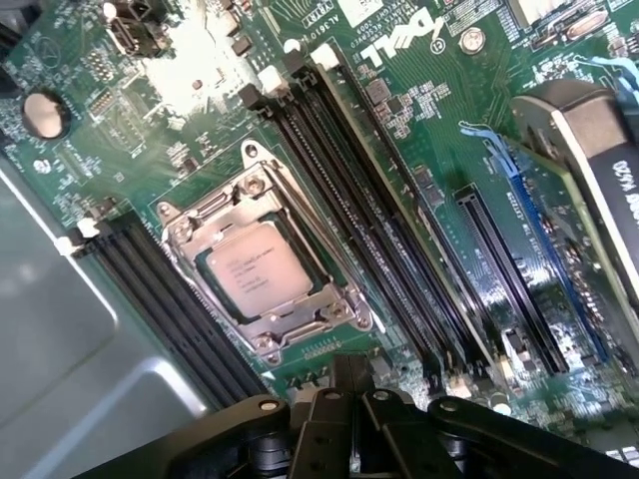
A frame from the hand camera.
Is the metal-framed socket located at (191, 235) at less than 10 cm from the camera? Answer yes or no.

No

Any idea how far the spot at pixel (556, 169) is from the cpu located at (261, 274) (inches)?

5.1 in

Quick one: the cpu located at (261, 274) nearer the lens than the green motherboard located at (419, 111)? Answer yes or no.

No

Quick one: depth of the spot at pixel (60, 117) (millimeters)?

180 mm

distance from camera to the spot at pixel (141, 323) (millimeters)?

224 mm

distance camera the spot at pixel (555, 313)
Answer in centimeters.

16.6 cm

